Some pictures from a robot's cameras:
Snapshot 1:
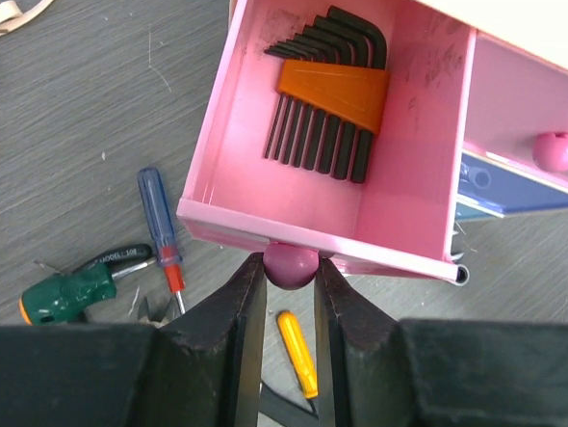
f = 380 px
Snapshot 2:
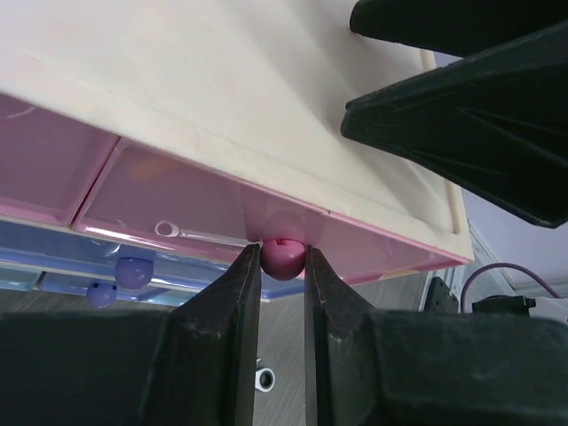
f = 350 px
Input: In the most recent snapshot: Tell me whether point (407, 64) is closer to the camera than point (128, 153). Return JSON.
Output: {"estimate": false}
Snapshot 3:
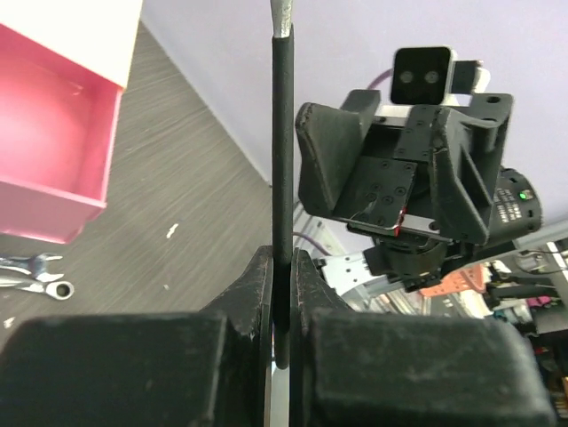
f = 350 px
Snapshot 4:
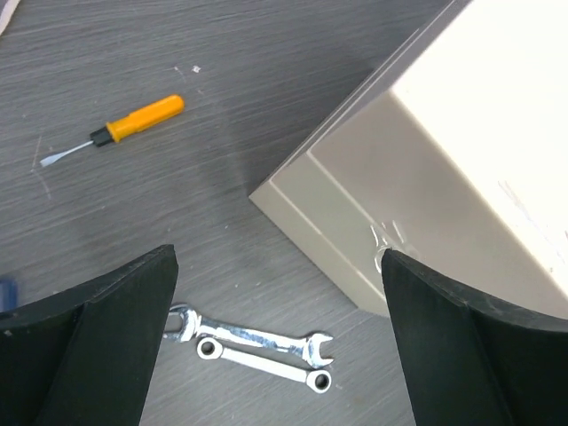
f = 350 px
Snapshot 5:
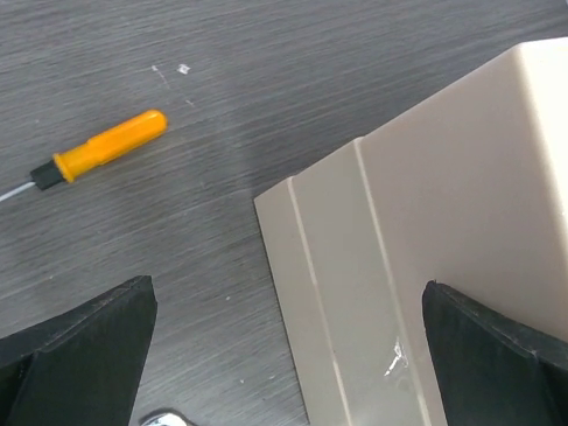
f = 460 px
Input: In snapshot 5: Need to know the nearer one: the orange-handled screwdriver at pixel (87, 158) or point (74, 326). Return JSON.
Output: {"estimate": "point (74, 326)"}
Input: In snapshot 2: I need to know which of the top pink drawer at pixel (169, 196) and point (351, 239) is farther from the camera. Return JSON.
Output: {"estimate": "point (351, 239)"}
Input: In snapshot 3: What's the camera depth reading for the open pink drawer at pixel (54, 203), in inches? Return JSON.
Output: {"estimate_in": 8.8}
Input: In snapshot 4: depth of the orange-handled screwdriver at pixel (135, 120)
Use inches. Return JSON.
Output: {"estimate_in": 12.3}
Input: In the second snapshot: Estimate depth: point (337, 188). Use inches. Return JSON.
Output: {"estimate_in": 4.5}
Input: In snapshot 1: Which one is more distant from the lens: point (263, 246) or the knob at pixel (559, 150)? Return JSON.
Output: {"estimate": "knob at pixel (559, 150)"}
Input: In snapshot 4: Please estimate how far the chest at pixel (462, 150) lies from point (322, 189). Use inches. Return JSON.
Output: {"estimate_in": 4.0}
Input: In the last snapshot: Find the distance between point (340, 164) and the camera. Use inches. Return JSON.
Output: {"estimate_in": 7.9}
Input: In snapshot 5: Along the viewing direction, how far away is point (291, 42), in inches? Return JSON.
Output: {"estimate_in": 13.9}
